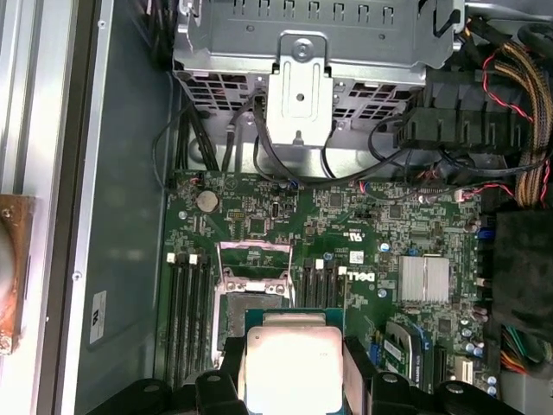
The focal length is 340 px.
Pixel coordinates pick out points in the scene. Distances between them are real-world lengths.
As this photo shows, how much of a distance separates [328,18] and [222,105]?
126mm

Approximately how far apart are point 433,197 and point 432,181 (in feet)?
0.05

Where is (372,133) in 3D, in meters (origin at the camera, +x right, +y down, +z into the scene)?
(0.093, -0.074, 0.326)

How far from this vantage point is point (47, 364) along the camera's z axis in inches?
6.89

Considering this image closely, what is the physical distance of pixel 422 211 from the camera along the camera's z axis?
1.089ft

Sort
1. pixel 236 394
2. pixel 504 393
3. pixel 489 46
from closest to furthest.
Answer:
pixel 236 394 → pixel 489 46 → pixel 504 393

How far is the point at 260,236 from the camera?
0.33m

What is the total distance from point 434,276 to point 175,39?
298 mm

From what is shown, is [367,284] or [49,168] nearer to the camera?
[367,284]

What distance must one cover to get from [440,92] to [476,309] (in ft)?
0.67

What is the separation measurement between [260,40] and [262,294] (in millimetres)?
217

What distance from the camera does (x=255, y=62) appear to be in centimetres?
25.8

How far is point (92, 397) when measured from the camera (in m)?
0.21

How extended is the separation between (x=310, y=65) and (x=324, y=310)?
182 millimetres

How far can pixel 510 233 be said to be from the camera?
0.29 meters

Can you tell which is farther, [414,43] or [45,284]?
[45,284]

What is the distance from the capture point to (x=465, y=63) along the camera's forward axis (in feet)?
0.83

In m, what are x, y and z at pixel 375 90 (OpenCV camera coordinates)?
(0.081, -0.097, 0.275)

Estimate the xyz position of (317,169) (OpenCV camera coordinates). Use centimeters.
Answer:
(4.3, -4.2, 34.7)

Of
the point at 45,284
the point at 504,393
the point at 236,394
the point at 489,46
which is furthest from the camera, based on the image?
the point at 45,284

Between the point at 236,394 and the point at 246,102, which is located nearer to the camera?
the point at 236,394

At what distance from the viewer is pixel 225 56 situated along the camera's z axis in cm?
25.8

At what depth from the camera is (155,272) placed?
1.045ft
